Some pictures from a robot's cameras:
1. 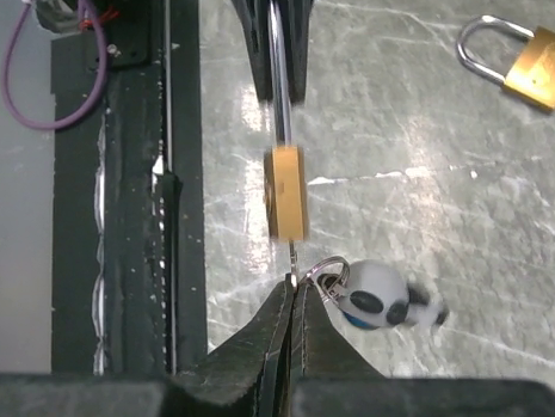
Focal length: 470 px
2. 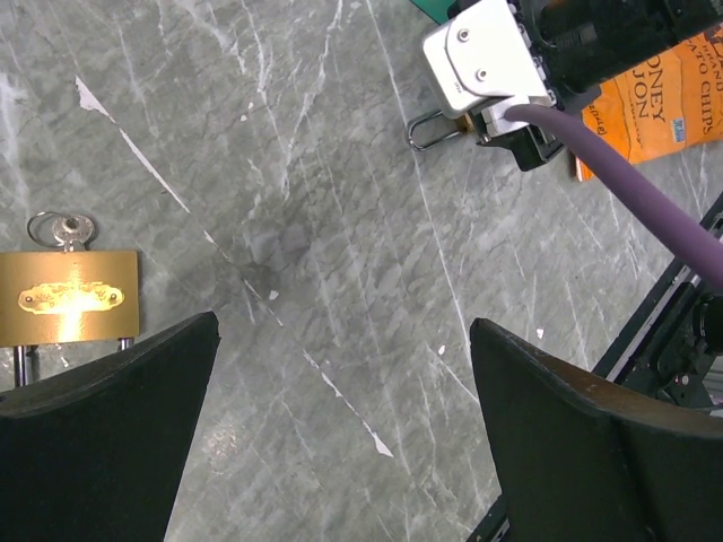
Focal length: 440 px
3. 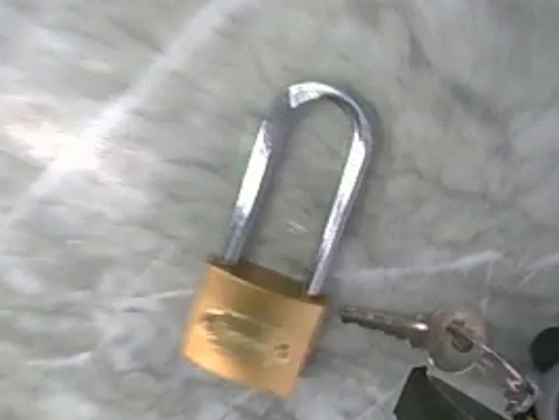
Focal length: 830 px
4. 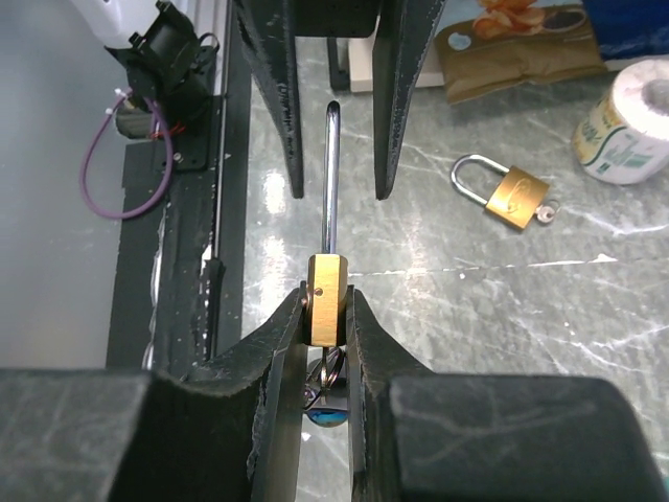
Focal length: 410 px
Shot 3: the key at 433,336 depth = 20.3 centimetres
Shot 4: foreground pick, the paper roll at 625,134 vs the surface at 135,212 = the paper roll at 625,134
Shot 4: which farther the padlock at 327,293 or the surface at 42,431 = the padlock at 327,293
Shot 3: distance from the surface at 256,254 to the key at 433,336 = 4.7 centimetres
